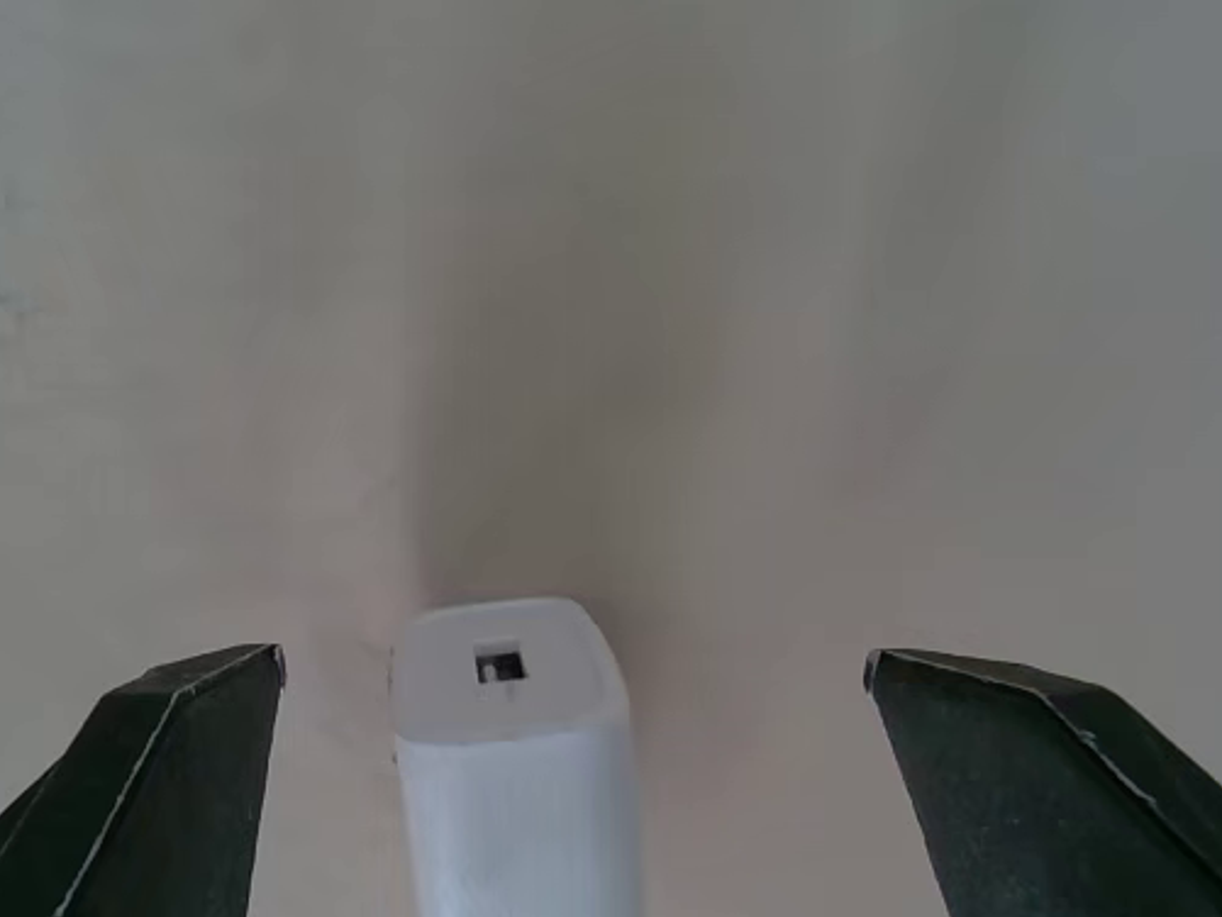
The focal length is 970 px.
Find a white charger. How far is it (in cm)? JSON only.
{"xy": [508, 693], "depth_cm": 10.6}
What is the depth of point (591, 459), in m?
0.120
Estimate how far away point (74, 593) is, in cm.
11.7
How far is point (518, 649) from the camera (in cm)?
11.0
